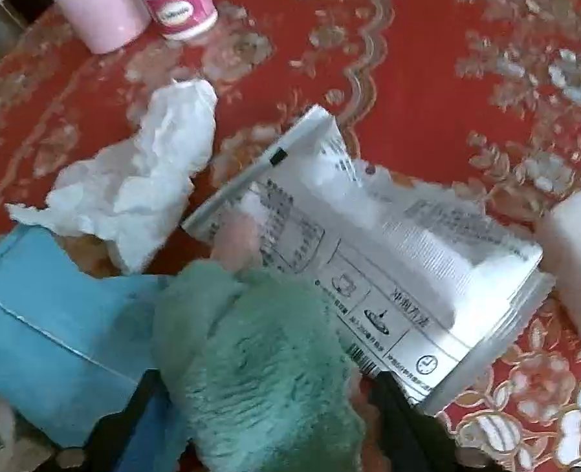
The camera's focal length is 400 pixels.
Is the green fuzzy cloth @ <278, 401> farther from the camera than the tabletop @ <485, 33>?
no
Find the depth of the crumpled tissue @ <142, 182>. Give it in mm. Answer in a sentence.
In this image, the depth of the crumpled tissue @ <142, 182> is roughly 170 millimeters.
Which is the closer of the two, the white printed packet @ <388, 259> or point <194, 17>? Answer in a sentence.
Between the white printed packet @ <388, 259> and point <194, 17>, the one closer to the camera is the white printed packet @ <388, 259>.
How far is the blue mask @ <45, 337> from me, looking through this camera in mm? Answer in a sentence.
The range from the camera to the blue mask @ <45, 337> is 125 millimeters.
